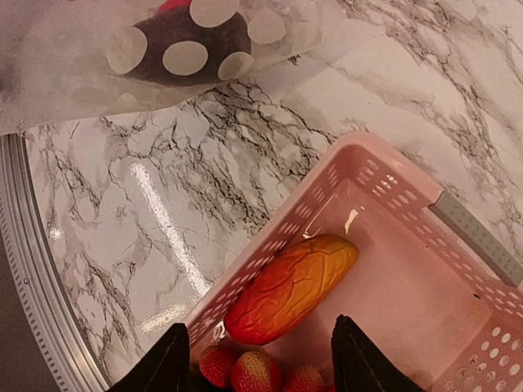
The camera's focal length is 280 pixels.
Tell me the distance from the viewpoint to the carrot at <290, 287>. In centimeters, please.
~18.3 cm.

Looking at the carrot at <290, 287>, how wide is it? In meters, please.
~0.046 m.

